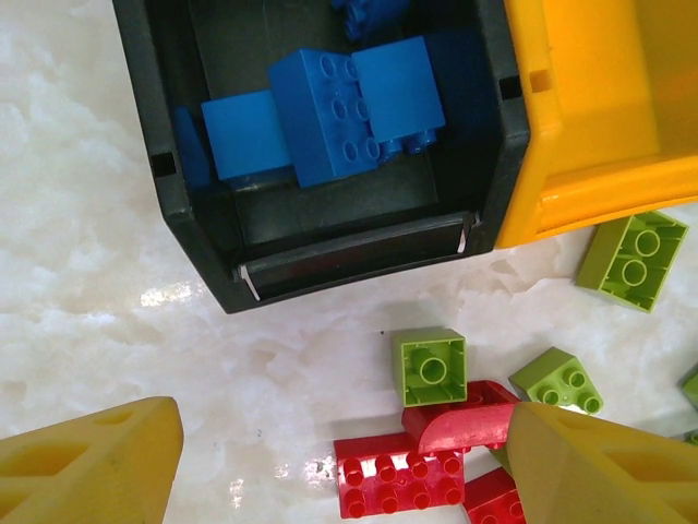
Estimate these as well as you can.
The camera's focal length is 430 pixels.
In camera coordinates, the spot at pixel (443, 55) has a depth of 166 mm.
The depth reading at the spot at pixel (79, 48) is 199 mm.
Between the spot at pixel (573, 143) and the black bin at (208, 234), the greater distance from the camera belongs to the spot at pixel (573, 143).
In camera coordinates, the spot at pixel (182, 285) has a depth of 212 mm.
